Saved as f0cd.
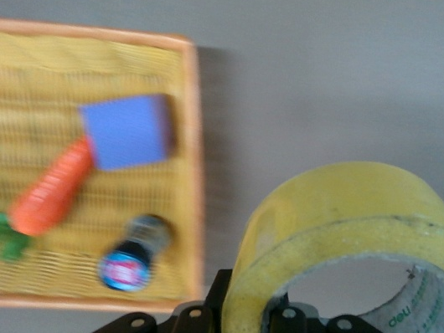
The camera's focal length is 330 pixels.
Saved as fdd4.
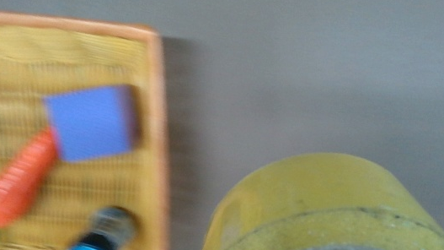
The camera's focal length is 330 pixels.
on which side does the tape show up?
Right.
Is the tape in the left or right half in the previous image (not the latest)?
Right.
